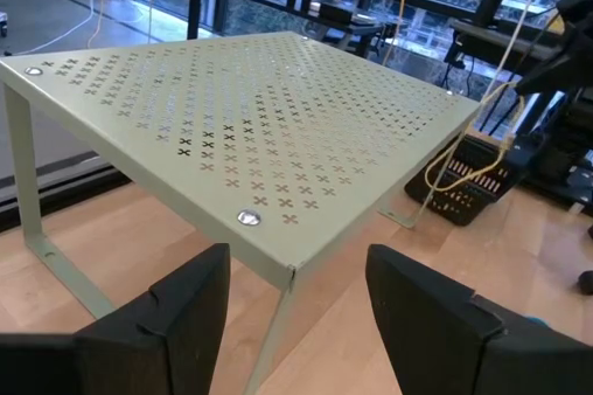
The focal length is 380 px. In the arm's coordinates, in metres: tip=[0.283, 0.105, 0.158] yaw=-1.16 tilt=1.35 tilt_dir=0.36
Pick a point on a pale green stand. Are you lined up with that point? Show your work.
Pale green stand: pixel (271, 134)
Going straight down, the gripper lands at: (281, 304)
Offset right in the picture ≈ -0.002 m
Offset up in the picture ≈ 0.120 m
Picture right, in the arm's axes = (cos(yaw), sin(yaw)) = (cos(-1.16), sin(-1.16)) = (0.399, -0.917)
Picture up, in the arm's axes = (-sin(yaw), cos(yaw)) = (0.917, 0.399)
Move = offset right * picture right + offset up * picture up = -0.002 * (0.399, -0.917) + 0.120 * (0.917, 0.399) = (0.109, 0.050) m
New position = tip + move = (0.283, 0.105) + (0.109, 0.050) = (0.392, 0.155) m
Distance to move = sqrt(0.109^2 + 0.050^2) = 0.120 m
Lined up (within 0.02 m)? 0.120 >= 0.02, so no
